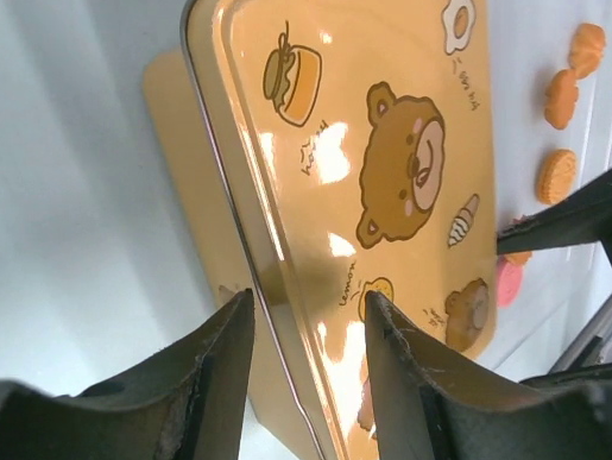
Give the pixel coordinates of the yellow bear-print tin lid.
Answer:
(368,136)

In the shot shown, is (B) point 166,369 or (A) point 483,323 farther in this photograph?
(A) point 483,323

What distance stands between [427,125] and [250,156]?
0.265 feet

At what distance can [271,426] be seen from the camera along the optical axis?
0.22 meters

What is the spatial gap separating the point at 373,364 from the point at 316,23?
0.321 feet

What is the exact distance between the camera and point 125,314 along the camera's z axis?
176mm

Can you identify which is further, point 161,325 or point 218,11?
point 161,325

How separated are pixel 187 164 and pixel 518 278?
34.4 cm

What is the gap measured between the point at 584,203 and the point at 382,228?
0.12m

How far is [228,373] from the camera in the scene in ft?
0.34

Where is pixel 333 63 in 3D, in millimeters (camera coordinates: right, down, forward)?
(8, -50, 142)

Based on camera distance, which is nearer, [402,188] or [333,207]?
[333,207]

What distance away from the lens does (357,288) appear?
17.3 cm

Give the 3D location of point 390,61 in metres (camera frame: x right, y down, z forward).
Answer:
(0.029, -0.057, 0.158)

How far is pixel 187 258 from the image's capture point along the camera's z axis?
0.19 meters

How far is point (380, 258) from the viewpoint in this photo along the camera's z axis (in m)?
0.18

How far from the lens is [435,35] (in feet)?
0.56

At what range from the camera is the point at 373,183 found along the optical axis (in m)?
0.17
